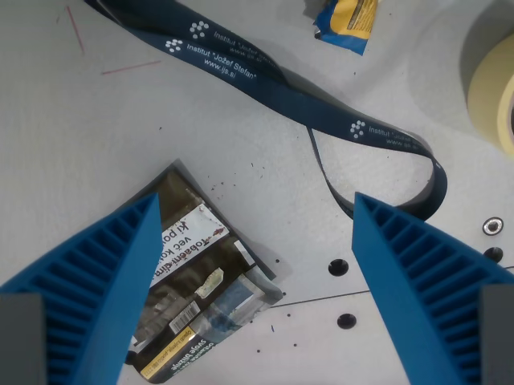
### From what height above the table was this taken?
The camera is at 0.361 m.

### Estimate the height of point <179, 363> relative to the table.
It's 0.030 m up.

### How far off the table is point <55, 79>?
It's 0.000 m up.

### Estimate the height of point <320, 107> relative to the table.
Its height is 0.017 m.

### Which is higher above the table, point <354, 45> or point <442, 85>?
Point <354, 45> is higher.

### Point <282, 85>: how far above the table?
It's 0.017 m up.

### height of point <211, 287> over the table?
Its height is 0.019 m.

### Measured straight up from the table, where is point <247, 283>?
Its height is 0.027 m.

